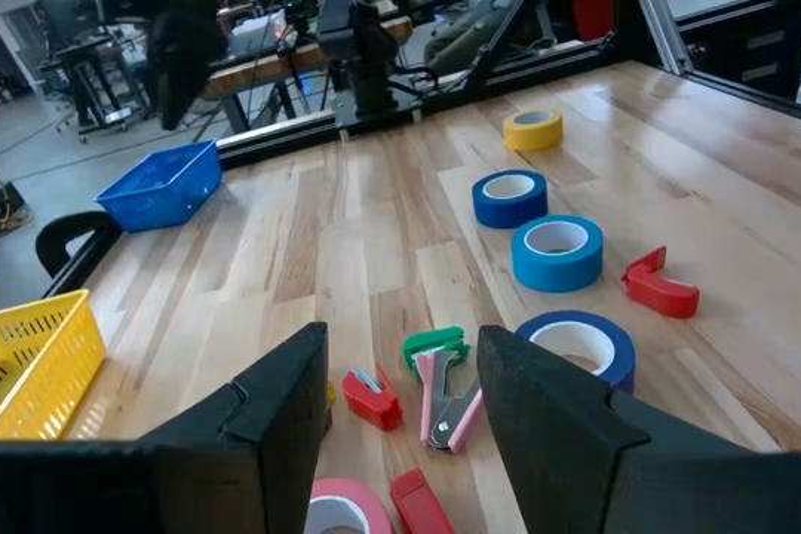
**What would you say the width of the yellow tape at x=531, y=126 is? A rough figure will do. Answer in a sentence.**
The real-world width of the yellow tape at x=531, y=126 is close to 6 centimetres.

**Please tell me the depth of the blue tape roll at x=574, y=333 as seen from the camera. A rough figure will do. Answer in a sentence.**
In this image, the depth of the blue tape roll at x=574, y=333 is roughly 27 centimetres.

